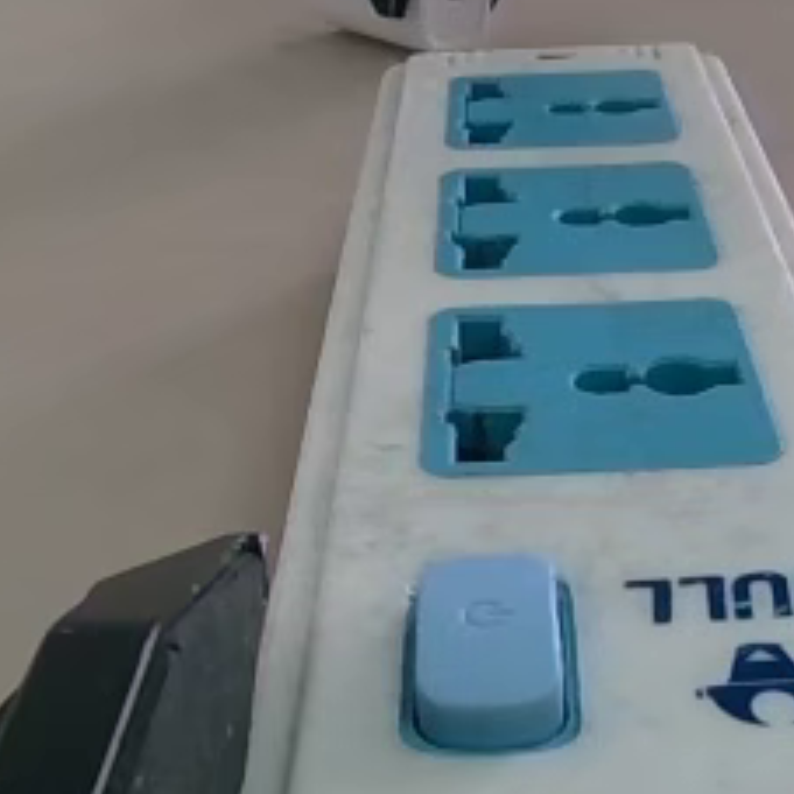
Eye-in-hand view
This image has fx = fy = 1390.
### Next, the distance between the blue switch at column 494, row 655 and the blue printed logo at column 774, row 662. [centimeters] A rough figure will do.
Around 2 cm, point to point.

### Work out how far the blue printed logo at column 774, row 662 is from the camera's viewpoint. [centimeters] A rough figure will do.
I'd estimate 10 cm.

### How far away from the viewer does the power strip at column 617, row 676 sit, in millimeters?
About 101 mm from the camera.

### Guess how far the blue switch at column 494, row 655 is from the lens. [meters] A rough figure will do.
The blue switch at column 494, row 655 sits about 0.10 m away.

